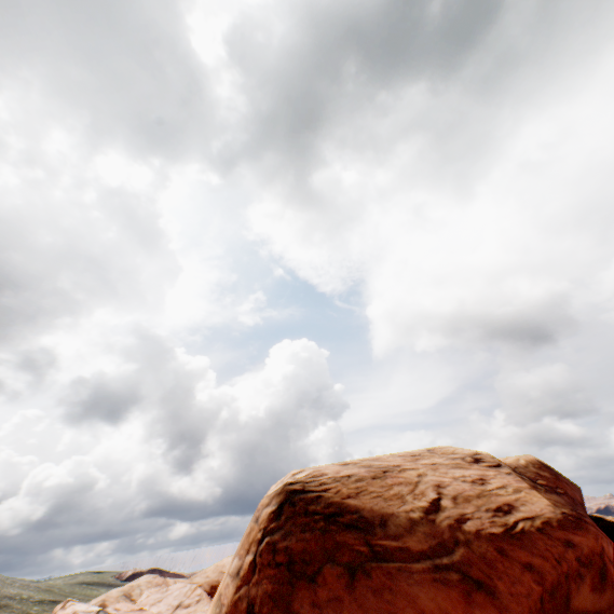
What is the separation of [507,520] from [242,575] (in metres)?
6.59

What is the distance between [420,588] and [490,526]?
2463 millimetres

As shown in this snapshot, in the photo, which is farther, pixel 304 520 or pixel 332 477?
pixel 332 477

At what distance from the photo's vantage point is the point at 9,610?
244ft

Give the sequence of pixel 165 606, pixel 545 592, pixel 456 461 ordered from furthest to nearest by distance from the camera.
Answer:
pixel 165 606 → pixel 456 461 → pixel 545 592

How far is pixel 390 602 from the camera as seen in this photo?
654 cm

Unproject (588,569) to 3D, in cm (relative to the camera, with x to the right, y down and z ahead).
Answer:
(629, 597, 726)

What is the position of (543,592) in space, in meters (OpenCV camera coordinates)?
(4.88, 6.00, 6.73)

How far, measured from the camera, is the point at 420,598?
6.52 m

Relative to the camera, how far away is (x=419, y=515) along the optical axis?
819 cm

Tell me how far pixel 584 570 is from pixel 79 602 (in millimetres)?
24792

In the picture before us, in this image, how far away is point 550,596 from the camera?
268 inches

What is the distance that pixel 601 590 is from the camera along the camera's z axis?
289 inches

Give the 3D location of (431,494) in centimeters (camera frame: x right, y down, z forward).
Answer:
(342, 530, 916)

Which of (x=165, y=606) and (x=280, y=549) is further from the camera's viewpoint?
(x=165, y=606)

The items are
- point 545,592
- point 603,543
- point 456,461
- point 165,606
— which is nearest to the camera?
point 545,592

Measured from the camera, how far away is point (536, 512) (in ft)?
27.3

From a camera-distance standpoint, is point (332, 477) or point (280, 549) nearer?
point (280, 549)

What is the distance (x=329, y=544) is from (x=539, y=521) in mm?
5121

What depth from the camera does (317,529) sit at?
8.00 meters

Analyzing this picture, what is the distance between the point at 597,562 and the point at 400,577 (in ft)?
15.3

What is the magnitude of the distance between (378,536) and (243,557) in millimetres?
3532

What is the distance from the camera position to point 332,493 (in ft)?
29.2
